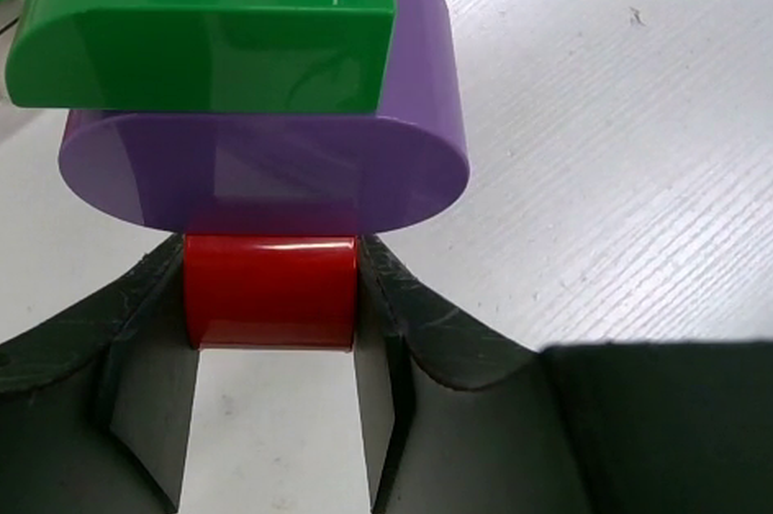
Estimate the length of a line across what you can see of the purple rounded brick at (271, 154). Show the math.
Actual size ≈ 6.2 cm
Edge pixels: (126, 221), (456, 69)
Apparent size = sqrt((456 - 126)^2 + (221 - 69)^2) = 363 px
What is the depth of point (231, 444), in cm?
29.0
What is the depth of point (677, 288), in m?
0.29
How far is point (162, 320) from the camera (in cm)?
10.2
